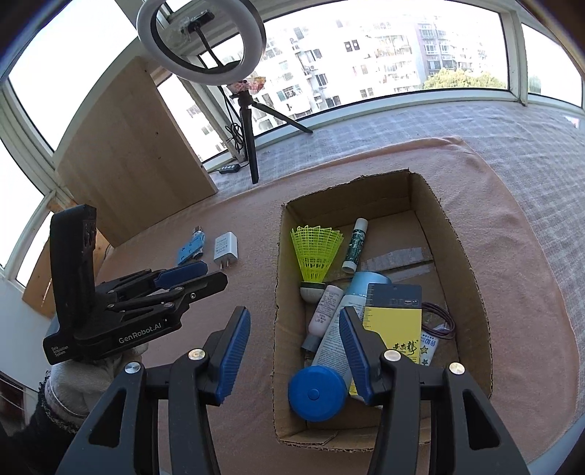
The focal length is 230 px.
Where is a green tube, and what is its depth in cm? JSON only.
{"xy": [355, 245], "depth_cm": 25.5}
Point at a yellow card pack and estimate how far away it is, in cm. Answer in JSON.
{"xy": [395, 329], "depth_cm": 16.1}
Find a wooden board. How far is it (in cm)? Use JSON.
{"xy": [132, 154], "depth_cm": 42.0}
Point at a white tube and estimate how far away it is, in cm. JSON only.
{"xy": [325, 311], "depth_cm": 22.3}
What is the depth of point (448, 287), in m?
0.186
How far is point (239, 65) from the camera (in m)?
0.271
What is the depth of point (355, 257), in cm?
24.9
